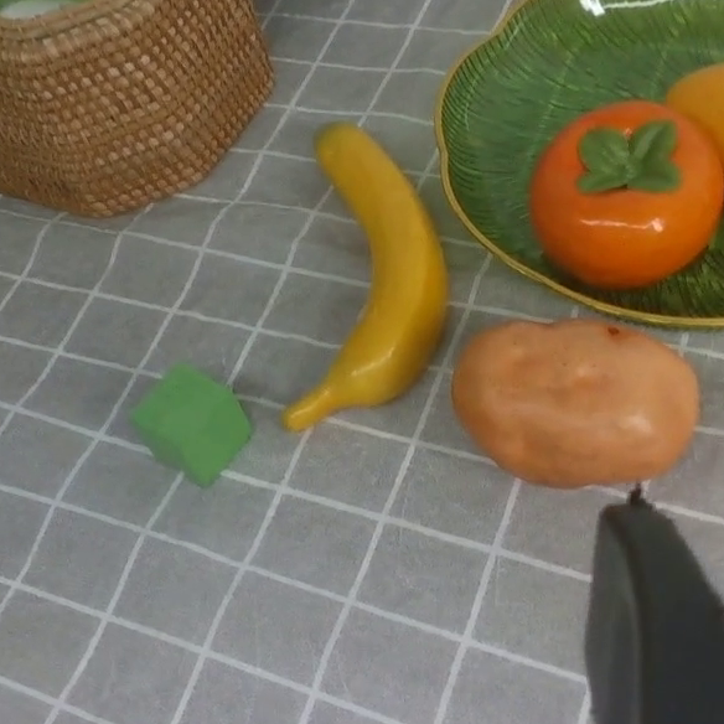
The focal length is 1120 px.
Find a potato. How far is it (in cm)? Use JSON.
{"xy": [573, 401], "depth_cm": 42.6}
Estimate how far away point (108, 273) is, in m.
0.605
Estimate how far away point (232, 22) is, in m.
0.601
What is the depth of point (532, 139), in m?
0.590
